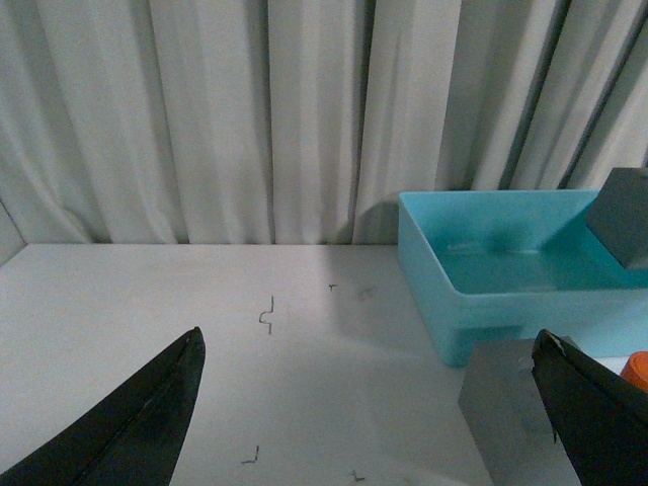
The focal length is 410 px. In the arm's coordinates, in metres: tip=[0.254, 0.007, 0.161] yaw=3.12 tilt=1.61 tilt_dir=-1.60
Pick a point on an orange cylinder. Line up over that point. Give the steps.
Orange cylinder: pixel (638, 374)
Spot straight below the gripper: below the image
Error right in the image ≈ 0.254 m
Error up in the image ≈ 0.159 m
Image right, in the arm's axes = (cos(yaw), sin(yaw)) = (cos(3.12), sin(3.12)) = (-1.000, 0.022)
Image up, in the arm's axes = (-sin(yaw), cos(yaw)) = (-0.022, -1.000)
Move = error right × image right + error up × image up = 0.254 × (-1.000, 0.022) + 0.159 × (-0.022, -1.000) = (-0.257, -0.153) m
Goal = tip + move = (0.254, 0.007) + (-0.257, -0.153) = (-0.003, -0.146) m
Distance to move = √((-0.257)² + (-0.153)²) = 0.299 m
Already lined up (within 0.02 m)? 0.299 ≥ 0.02, so no
